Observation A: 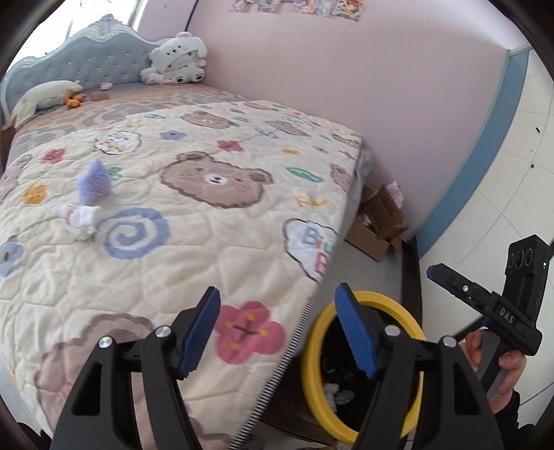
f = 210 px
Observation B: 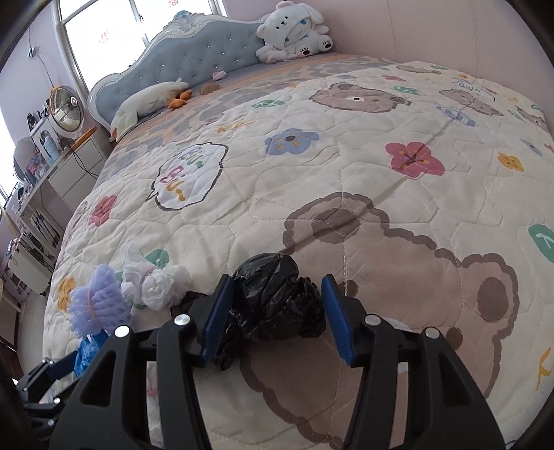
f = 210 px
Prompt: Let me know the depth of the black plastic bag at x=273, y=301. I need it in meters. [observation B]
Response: 0.111 meters

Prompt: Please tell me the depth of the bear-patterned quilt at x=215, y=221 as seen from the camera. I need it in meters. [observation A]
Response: 0.321 meters

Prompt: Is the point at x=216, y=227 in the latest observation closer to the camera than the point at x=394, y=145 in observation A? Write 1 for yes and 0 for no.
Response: 1

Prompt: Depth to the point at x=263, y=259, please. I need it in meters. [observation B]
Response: 0.133 meters

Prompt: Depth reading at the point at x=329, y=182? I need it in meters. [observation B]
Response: 0.221 meters

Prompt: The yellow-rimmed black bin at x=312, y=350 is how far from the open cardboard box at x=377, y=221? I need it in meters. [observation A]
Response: 1.307 meters

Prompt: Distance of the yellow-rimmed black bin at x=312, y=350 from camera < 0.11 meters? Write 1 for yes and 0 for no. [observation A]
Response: 0

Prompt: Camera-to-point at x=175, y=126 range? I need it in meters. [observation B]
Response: 0.661 meters

